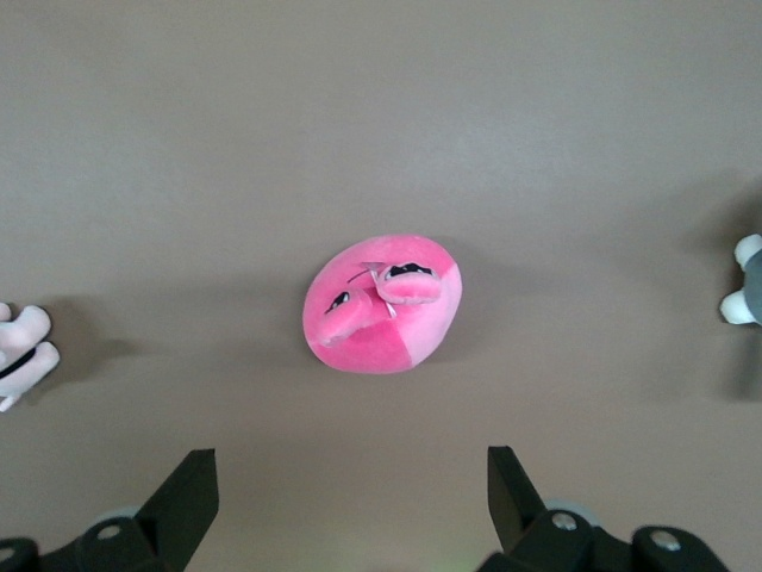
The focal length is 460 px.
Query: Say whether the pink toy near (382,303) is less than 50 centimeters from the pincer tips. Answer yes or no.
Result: Yes
